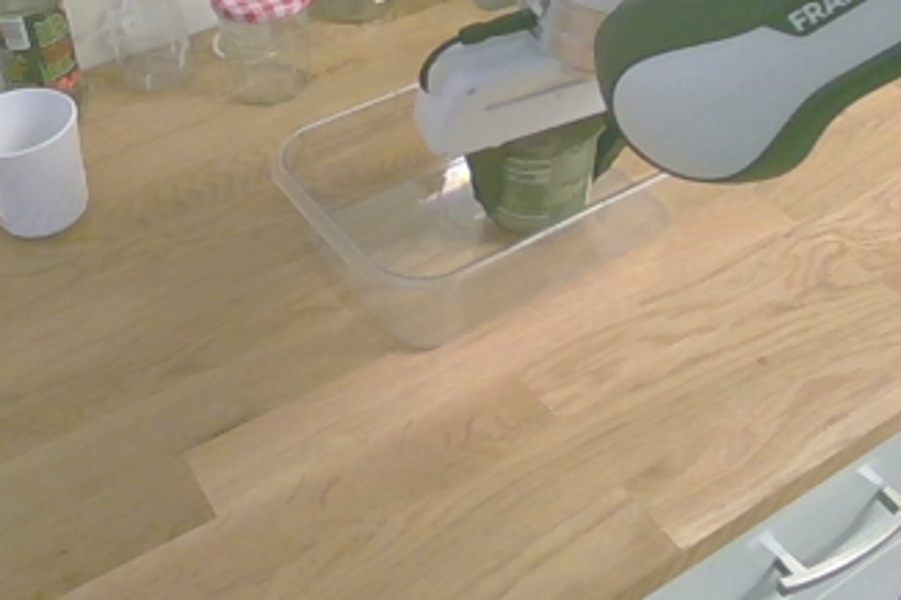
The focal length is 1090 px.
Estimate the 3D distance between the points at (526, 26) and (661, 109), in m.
0.162
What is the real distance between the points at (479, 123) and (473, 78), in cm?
4.4
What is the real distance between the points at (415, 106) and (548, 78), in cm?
7.9
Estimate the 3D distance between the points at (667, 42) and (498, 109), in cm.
20.0
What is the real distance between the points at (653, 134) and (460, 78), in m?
0.160
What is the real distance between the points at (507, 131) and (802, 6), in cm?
27.1
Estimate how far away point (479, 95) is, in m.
0.608
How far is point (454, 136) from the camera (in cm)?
63.3
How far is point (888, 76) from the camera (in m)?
0.391
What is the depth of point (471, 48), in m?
0.596
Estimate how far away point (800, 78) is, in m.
0.408
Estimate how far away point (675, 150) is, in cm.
45.3
